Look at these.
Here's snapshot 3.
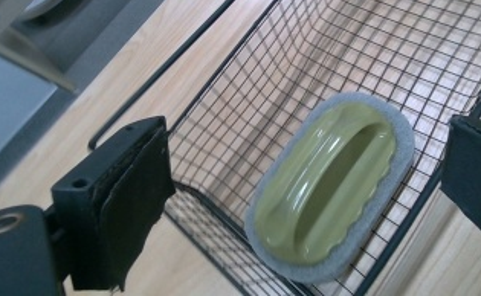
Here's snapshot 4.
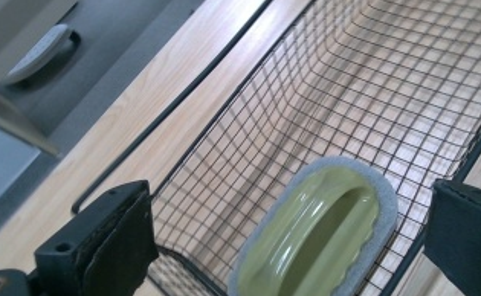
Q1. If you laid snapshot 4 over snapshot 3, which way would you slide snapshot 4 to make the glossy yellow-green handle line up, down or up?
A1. up

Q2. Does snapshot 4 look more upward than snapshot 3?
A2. yes

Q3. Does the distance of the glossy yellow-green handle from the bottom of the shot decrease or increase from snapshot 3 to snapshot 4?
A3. decrease

